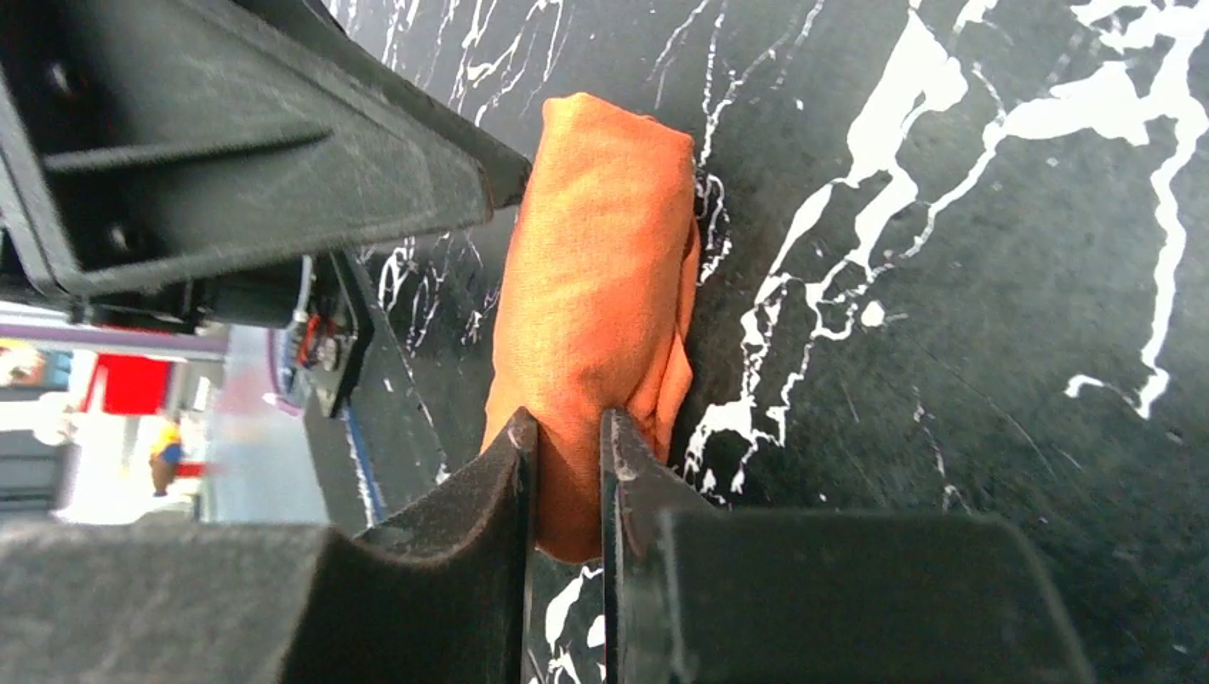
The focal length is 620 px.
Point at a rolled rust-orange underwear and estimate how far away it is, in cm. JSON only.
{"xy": [599, 270], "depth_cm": 13.5}
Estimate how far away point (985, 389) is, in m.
0.103
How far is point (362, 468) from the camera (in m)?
0.322
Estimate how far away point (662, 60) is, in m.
0.173
